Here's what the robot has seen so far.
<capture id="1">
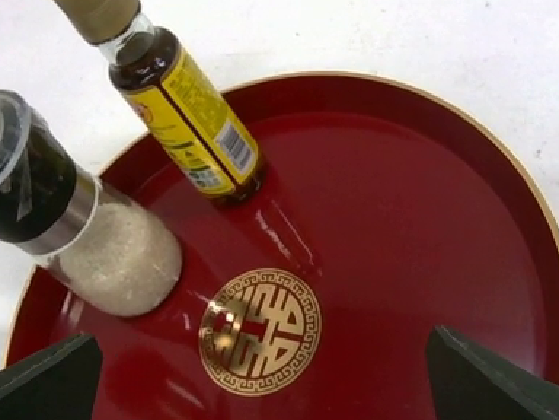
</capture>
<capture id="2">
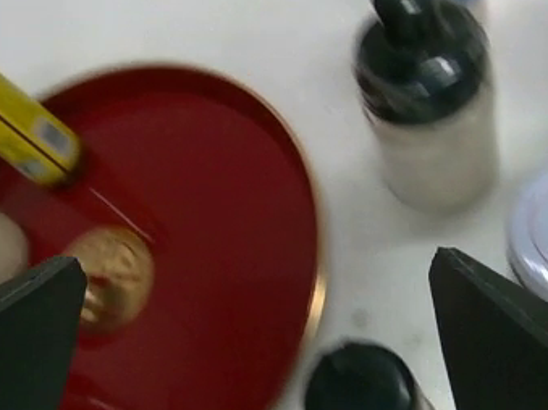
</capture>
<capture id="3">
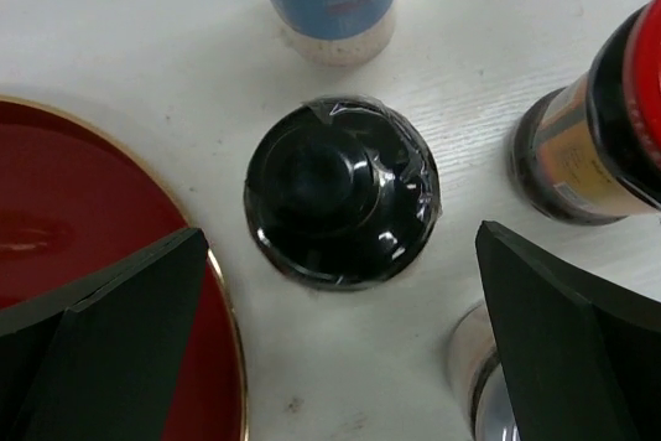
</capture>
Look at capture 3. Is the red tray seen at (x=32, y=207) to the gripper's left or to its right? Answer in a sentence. Compared with the jaws, the red tray seen at (x=32, y=207) is off to the left.
